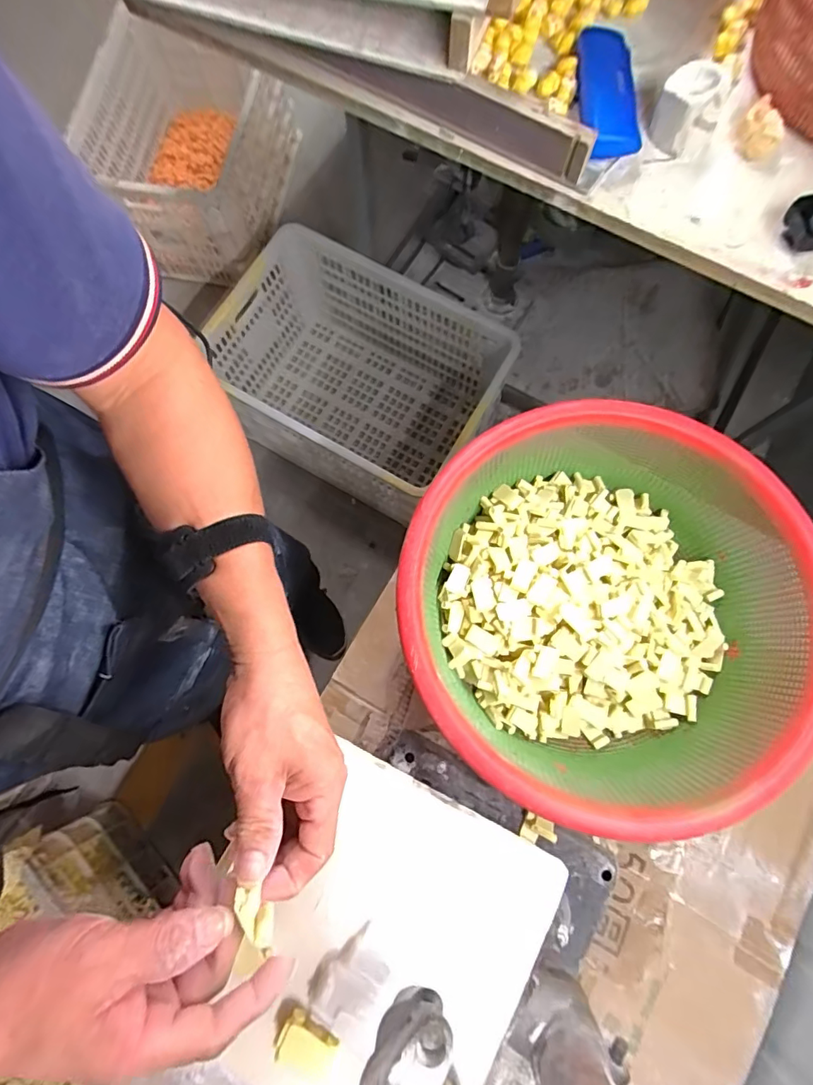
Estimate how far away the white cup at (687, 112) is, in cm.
48.4
